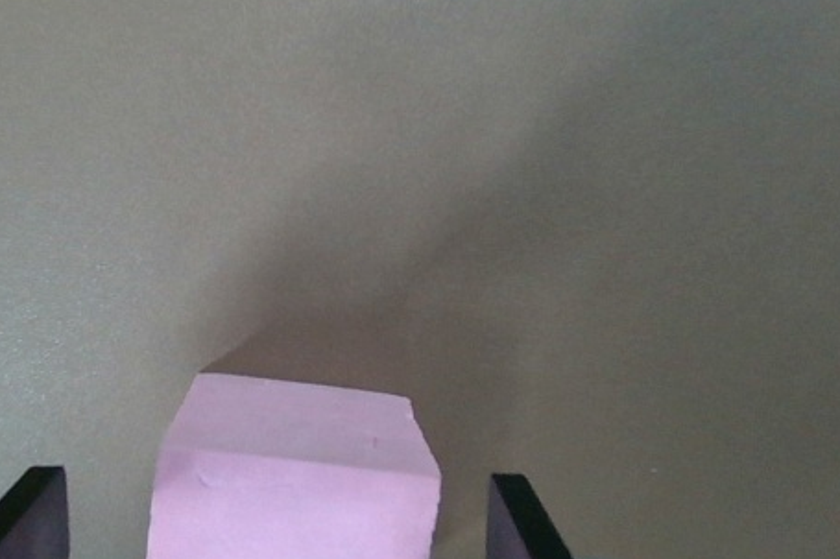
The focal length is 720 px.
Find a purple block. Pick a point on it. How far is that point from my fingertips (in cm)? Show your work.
Where the fingertips would meet: pixel (278, 508), depth ≈ 16.4 cm
Purple block: pixel (300, 489), depth ≈ 15.7 cm
Forward = object depth - fingertip depth = 15.7 - 16.4 = -0.7 cm
Right of the fingertips ≈ 0.5 cm
Down from the fingertips ≈ -0.7 cm
Total distance = sqrt(forward^2 + right^2 + down^2) = sqrt((-0.7)^2 + 0.5^2 + (-0.7)^2) = 1.1 cm
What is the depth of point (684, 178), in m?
0.208
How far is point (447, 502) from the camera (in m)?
0.219
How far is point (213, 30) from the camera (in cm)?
20.4
